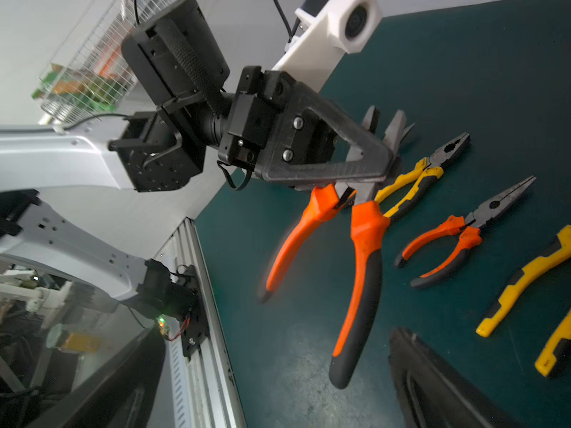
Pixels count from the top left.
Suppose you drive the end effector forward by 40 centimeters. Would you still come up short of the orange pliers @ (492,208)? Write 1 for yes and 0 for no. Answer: 0
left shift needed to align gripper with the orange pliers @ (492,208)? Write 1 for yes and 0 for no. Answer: 0
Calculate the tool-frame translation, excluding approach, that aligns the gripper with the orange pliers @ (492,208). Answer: right: 24.8 centimeters and down: 3.4 centimeters
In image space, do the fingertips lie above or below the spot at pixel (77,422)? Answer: above
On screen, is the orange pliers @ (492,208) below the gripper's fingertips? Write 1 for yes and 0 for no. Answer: 0
